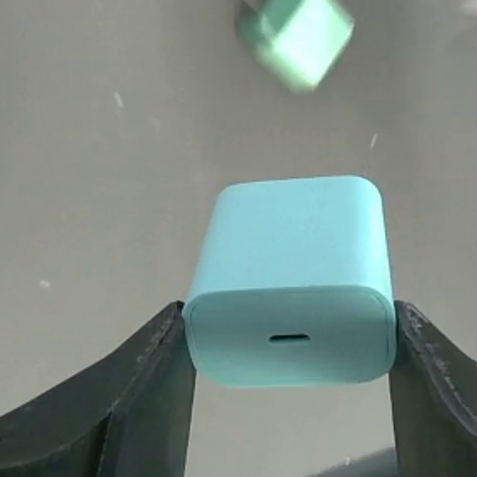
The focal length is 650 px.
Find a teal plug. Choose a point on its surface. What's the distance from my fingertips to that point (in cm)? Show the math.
Where the fingertips would meet: at (291, 318), depth ≈ 14.9 cm
Teal plug: at (291, 286), depth ≈ 12.5 cm
Ahead = object depth − fingertip depth = 12.5 − 14.9 = -2.4 cm
Right of the fingertips ≈ 0.0 cm
Down from the fingertips ≈ -0.9 cm
Distance = √(ahead² + right² + down²) = √((-2.4)² + 0.0² + (-0.9)²) = 2.6 cm
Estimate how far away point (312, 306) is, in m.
0.125
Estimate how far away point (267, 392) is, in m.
0.366
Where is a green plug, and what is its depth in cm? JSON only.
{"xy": [296, 29], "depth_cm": 31.6}
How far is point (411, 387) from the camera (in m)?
0.114
